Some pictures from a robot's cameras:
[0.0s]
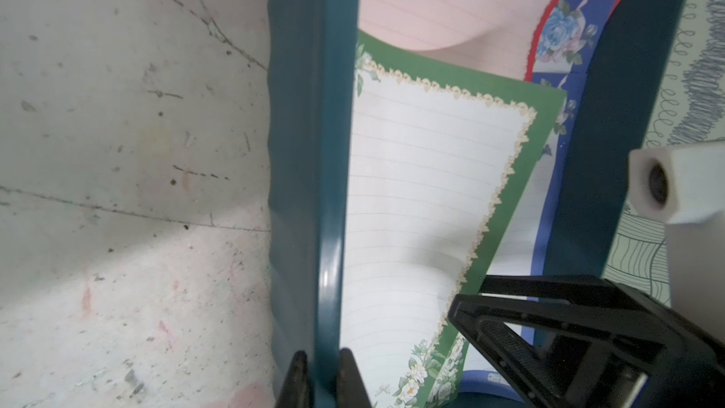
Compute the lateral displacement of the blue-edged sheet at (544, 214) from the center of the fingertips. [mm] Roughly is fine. Around 167 mm to the right.
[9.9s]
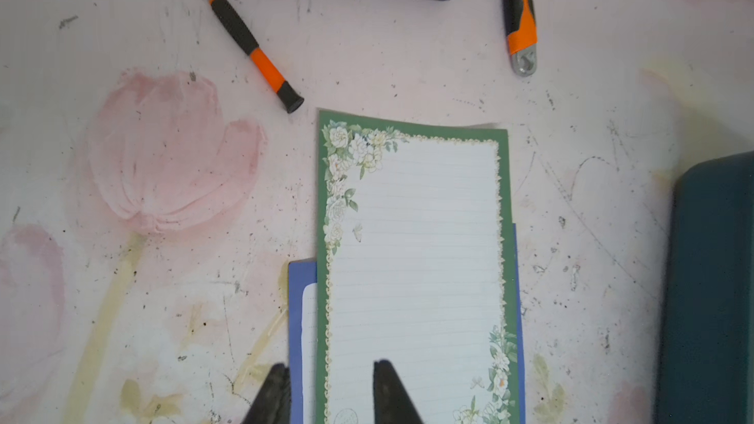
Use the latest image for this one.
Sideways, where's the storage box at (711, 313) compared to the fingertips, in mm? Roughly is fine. Looks like 330 mm to the right.
